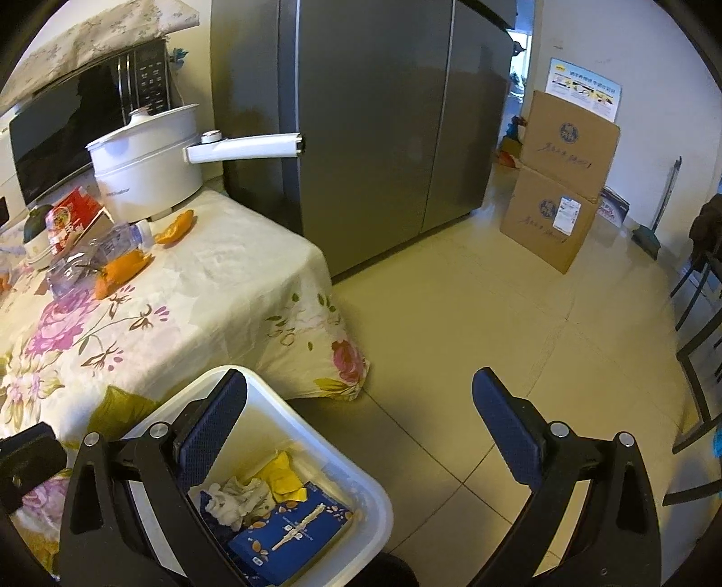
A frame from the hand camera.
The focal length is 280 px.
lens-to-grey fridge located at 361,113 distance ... 44.2 centimetres
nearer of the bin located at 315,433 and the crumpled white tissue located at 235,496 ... The bin
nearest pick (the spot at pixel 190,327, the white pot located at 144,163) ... The spot at pixel 190,327
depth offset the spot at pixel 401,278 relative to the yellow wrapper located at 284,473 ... 39.5 centimetres
